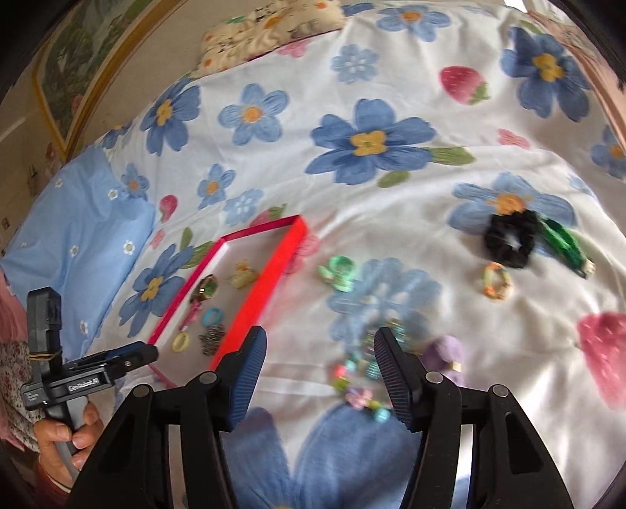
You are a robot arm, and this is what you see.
Operator: What's the camera's distance to the spot at x=253, y=347?
1: 217 millimeters
2: 99 millimeters
3: 147 millimeters
4: 322 millimeters
Robot: 2
Operator: For this image, is the spot at x=238, y=73 less than 200 millimeters away from the camera?
1: No
2: Yes
Robot: 1
Operator: If I drew a straight line from the spot at x=494, y=174 to the spot at x=238, y=73, how long would it be?
1: 946 millimeters
2: 229 millimeters
3: 590 millimeters
4: 368 millimeters
Robot: 3
Operator: Give me the depth of the spot at x=494, y=174.
1: 136 millimeters
2: 270 millimeters
Robot: 2
Operator: Can you see whether the spot at x=295, y=326 or the spot at x=345, y=118 is farther from the camera?
1: the spot at x=295, y=326
2: the spot at x=345, y=118
Robot: 2
